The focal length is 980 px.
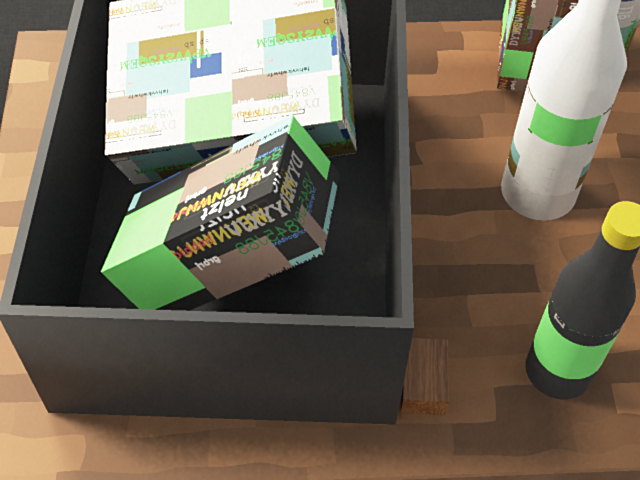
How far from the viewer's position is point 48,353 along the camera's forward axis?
2.482ft

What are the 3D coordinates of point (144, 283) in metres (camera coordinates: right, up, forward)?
(-0.140, -0.035, 0.784)

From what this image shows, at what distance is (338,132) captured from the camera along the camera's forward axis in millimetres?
811

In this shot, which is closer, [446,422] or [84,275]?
[446,422]

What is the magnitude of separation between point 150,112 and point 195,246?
0.147 meters

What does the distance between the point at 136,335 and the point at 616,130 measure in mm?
575

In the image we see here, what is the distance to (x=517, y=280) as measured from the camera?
930mm

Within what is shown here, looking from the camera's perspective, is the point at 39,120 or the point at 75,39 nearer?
the point at 75,39

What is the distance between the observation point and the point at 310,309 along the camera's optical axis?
0.906 meters

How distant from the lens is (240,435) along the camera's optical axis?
0.839m

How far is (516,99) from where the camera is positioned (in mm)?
1059

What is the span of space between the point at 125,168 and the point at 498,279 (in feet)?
1.182

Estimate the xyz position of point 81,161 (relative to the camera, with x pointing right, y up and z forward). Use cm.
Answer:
(-21.9, 7.2, 90.3)

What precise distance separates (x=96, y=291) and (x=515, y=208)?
413 millimetres

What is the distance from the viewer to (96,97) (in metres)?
0.952

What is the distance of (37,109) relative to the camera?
1043mm

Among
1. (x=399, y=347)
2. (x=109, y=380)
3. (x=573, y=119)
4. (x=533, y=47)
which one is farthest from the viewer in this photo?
(x=533, y=47)
